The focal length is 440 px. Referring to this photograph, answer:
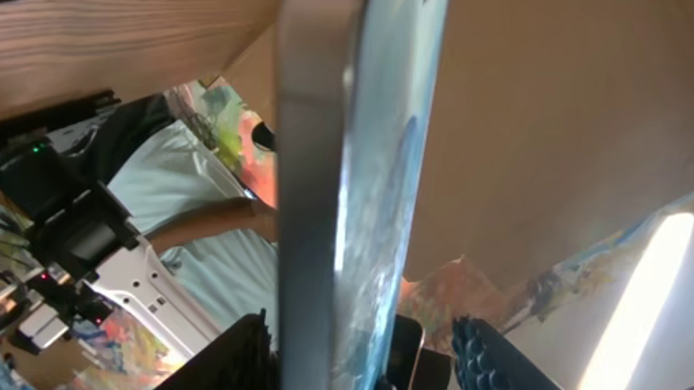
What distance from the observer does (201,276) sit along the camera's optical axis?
1.02 meters

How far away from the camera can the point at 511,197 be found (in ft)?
3.05

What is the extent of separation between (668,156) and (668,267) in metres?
1.54

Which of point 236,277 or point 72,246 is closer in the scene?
point 72,246

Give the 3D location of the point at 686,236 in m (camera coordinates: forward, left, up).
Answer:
(2.027, -1.630, -0.201)

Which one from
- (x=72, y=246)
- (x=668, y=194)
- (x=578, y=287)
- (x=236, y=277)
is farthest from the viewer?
(x=578, y=287)

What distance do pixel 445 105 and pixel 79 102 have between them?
62.3 cm

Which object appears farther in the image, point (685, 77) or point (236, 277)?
point (236, 277)

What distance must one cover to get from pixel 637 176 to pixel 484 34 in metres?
0.42

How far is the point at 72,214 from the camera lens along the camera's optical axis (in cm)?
45.5

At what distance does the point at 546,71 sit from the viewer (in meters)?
0.81

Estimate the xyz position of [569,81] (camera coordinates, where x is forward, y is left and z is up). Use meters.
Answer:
(0.808, -0.422, 0.216)

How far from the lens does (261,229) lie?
102.3cm

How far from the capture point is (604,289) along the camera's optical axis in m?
2.58

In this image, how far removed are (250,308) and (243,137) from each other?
154.9 centimetres

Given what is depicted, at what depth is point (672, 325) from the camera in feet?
7.37

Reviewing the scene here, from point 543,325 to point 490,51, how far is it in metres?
2.30

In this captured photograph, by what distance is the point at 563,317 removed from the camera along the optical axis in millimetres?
2599

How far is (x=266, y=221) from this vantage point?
101.7 centimetres

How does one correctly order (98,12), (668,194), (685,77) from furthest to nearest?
1. (668,194)
2. (685,77)
3. (98,12)

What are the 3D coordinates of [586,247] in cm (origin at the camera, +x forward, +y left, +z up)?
(93.3, -52.1, -11.4)

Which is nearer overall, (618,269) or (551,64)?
(551,64)

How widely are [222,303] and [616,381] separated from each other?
179.8 cm
